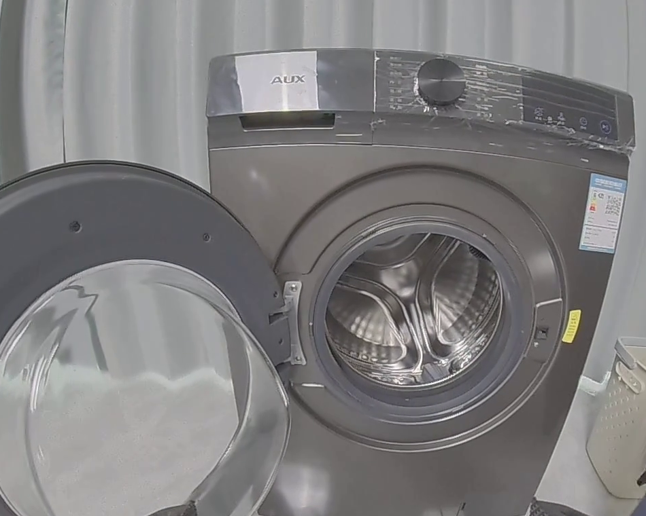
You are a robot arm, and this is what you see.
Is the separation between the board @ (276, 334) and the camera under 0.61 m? No board in view, so I can't say.
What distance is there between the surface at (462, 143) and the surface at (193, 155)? 0.816 m
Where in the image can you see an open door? (72, 366)
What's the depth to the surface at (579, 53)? 0.893 m
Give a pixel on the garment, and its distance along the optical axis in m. I can't see the garment here.
